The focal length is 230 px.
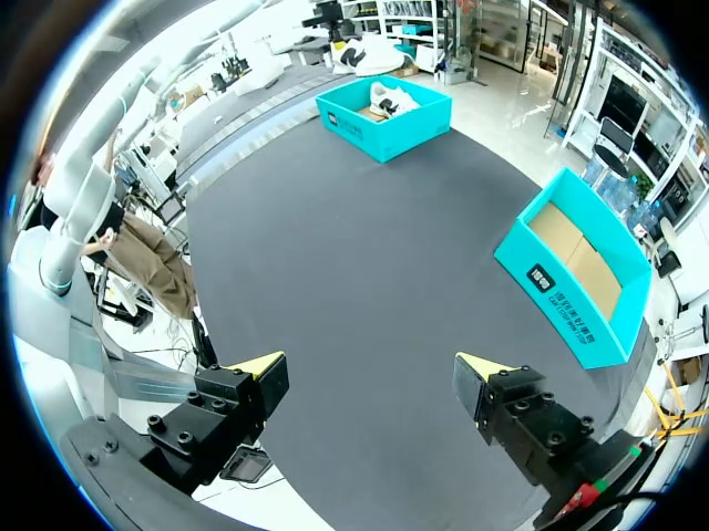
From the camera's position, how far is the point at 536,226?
47.4cm

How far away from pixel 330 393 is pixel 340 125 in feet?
2.490

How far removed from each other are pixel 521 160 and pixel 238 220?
2.169 m

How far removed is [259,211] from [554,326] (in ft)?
2.688

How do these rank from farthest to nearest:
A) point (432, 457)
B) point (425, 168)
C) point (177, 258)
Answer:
point (177, 258)
point (425, 168)
point (432, 457)

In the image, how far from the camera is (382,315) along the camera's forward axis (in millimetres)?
449

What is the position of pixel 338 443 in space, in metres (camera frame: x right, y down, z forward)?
(-0.065, 0.328, 0.355)

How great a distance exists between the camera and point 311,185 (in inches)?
24.54

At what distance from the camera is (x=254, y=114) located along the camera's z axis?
3.272 ft

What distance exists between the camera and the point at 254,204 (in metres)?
0.634

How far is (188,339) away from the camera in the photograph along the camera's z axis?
130.9cm

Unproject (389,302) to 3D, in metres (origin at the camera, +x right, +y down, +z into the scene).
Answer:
(0.034, 0.060, 0.457)

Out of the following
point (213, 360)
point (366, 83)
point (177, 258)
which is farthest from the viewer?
point (177, 258)

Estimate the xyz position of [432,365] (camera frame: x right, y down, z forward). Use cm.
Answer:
(11.2, 17.4, 39.7)

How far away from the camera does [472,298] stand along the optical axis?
437mm

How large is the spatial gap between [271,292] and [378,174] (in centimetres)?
41.7

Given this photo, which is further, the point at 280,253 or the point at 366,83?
the point at 366,83

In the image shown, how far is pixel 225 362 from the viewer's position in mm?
445

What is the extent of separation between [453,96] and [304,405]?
321.2cm

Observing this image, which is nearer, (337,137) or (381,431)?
(381,431)

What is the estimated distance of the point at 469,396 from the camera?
91 millimetres

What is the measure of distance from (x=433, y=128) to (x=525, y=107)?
114.91 inches

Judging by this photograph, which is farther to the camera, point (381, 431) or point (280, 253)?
point (280, 253)
